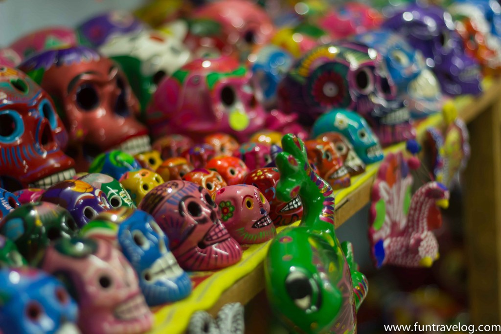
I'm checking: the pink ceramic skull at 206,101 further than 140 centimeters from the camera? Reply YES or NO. NO
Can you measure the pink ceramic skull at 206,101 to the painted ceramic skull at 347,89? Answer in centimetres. Just about 12.7 centimeters.
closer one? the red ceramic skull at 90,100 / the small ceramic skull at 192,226 The small ceramic skull is nearer.
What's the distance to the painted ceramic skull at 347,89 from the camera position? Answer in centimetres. 81.8 centimeters, roughly.
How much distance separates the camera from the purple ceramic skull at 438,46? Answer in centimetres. Depth: 100.3 centimeters.
